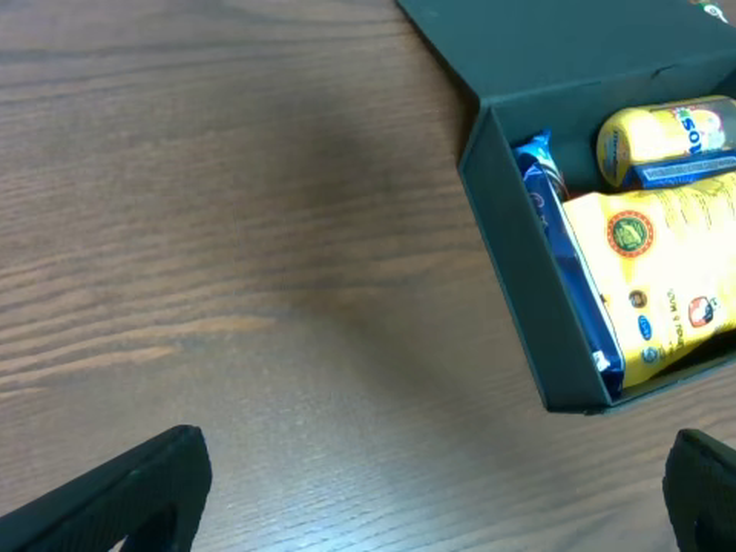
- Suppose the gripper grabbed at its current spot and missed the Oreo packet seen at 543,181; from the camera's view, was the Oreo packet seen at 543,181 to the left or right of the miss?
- right
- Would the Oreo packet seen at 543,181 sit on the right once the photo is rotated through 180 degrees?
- no
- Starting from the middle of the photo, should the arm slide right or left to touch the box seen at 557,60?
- right
